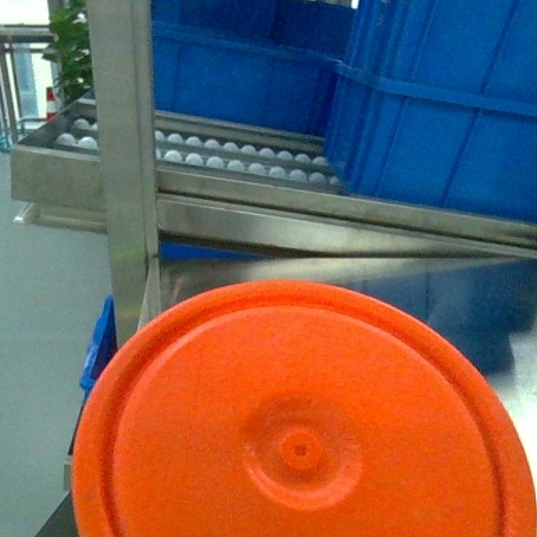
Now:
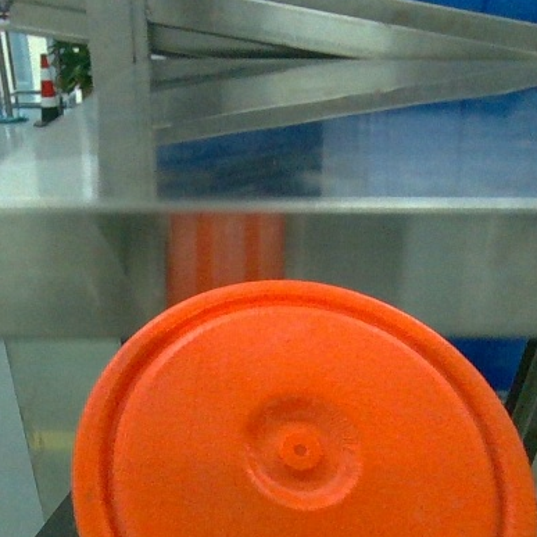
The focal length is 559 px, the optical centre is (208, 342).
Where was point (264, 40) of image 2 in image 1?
[255, 242]
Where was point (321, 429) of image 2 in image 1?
moved
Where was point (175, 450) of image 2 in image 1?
moved
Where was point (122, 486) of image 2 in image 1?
moved
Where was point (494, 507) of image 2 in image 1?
on the gripper
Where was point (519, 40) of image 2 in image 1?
[472, 232]
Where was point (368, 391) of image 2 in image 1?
moved
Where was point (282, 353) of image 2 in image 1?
moved
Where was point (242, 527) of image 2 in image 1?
moved
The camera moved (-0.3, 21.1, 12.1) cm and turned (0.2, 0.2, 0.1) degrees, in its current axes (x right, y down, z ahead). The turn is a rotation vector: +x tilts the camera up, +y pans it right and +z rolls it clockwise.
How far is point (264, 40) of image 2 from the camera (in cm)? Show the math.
Match in image 1: (255, 242)
Lens distortion: small
With the camera's turn undone = (255, 242) rotated by (-0.2, -0.2, -0.1) degrees = (253, 244)
Shift in y = 244 - 40 = 204 px
Pixels from centre = 244 - 342 = -98 px
Depth = (focal length * move down - pixels from centre * move ahead) / shift = (559 * 21.1 - (-98) * 12.1) / 204 = (11794.9 - (-1185.8)) / 204 = 12980.7 / 204 = 63.6 cm
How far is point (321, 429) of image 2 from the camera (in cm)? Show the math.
Match in image 1: it moved, so can't triangulate
Depth by eye ≈ 6.3 cm
